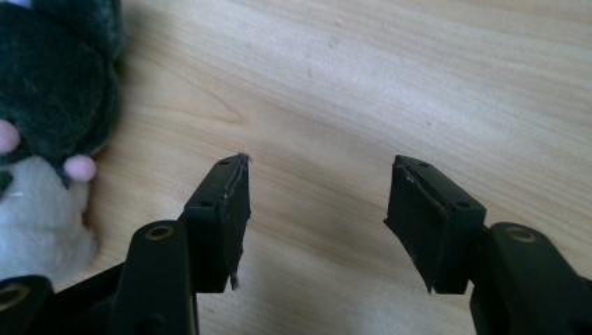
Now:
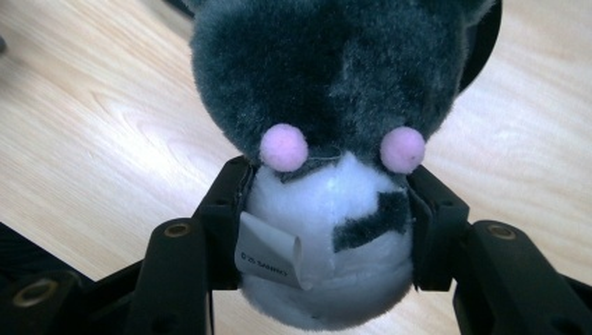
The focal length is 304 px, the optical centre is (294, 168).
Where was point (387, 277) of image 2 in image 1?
moved
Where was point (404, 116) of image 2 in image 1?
moved
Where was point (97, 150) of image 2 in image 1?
out of view
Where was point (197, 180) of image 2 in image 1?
out of view
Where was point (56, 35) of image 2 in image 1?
out of view
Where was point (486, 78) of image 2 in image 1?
out of view
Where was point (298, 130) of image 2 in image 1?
out of view
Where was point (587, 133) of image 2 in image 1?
out of view
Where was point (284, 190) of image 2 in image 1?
out of view
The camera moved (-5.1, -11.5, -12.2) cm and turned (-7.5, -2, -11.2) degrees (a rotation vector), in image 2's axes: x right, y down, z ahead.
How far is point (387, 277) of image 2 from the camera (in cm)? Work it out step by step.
In image 1: it moved, so can't triangulate
Depth by eye ~ 7.7 cm
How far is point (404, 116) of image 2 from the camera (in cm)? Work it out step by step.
In image 1: it moved, so can't triangulate
Depth by eye ~ 7.3 cm
